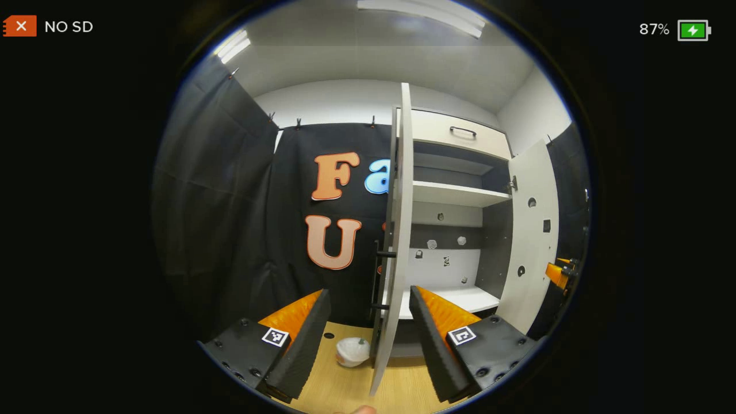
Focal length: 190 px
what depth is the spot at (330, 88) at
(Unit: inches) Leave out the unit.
53.3

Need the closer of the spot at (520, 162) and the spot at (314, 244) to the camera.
spot at (520, 162)

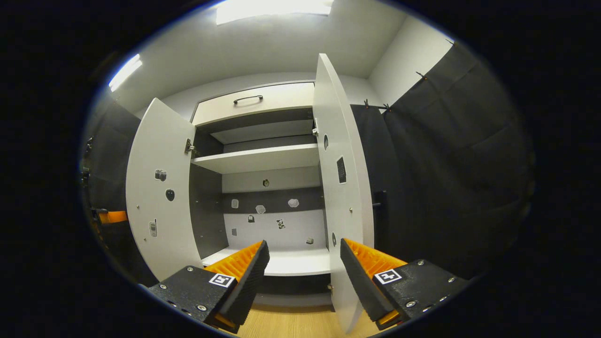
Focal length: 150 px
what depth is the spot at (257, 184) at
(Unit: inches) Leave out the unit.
20.8

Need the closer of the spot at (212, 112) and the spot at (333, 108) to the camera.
spot at (333, 108)

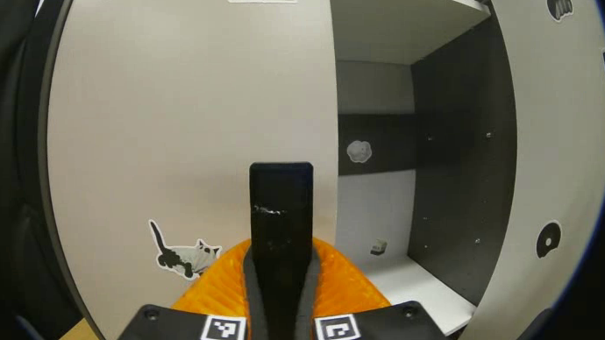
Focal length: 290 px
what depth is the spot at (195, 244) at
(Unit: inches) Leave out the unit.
7.7

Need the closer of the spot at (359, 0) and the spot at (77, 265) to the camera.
spot at (77, 265)

